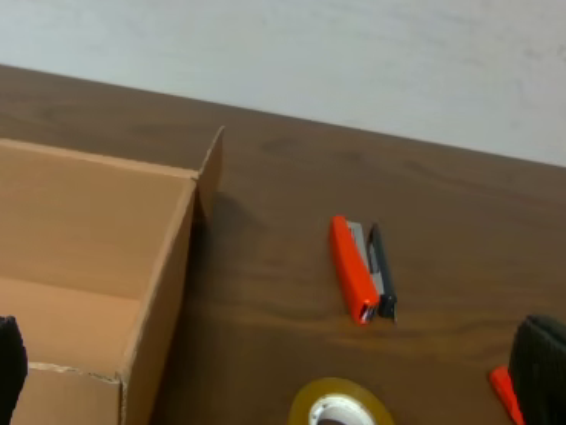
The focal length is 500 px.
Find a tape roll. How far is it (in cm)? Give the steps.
Location: (332, 398)
Edges: (290, 413), (388, 413)
Apparent span = 388 - 290 = 98 px
Physical span ~ 5.2 cm
Depth = focal length * physical span / apparent span = 500 * 5.2 / 98 = 26.5 cm
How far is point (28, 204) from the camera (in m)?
0.296
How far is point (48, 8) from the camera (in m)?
0.579
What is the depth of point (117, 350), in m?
0.290
